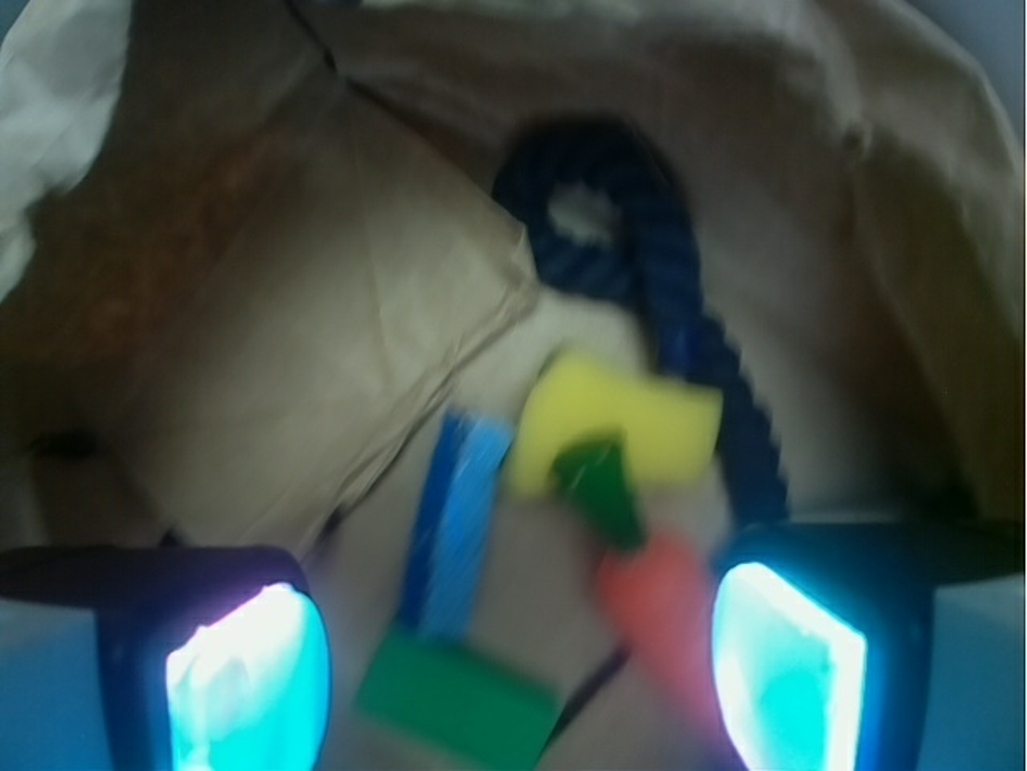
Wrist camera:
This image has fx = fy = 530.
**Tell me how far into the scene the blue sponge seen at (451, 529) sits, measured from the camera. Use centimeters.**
Roughly 14.7 centimeters.

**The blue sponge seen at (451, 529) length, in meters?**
Roughly 0.066 meters.

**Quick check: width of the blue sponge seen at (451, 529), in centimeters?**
Roughly 2.0 centimeters.

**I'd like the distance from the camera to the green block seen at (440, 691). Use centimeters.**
Roughly 16.2 centimeters.

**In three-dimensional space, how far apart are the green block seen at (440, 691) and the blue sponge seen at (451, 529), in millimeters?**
Roughly 57 millimeters.

